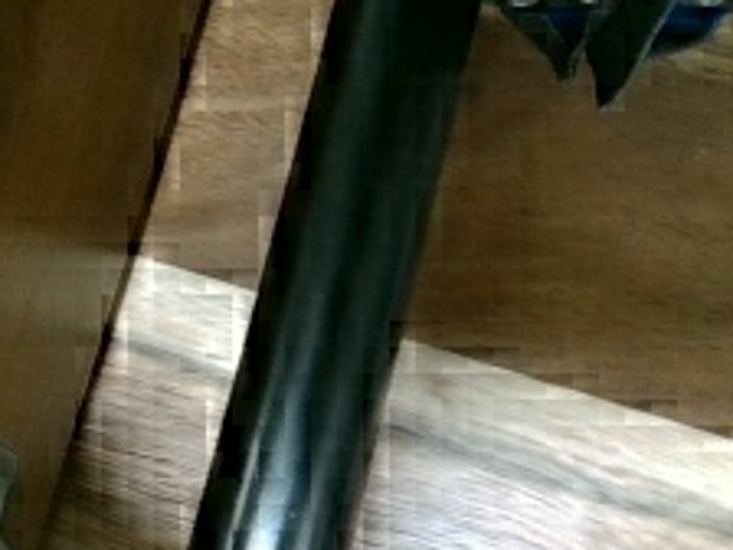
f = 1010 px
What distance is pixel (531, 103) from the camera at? About 21.1 cm.
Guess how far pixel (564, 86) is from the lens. Maybe 21.1 cm.
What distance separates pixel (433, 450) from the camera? I'd say 20.0 cm.
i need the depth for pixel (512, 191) Depth: 20.8 cm.
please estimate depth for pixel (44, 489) It's roughly 19.5 cm from the lens.
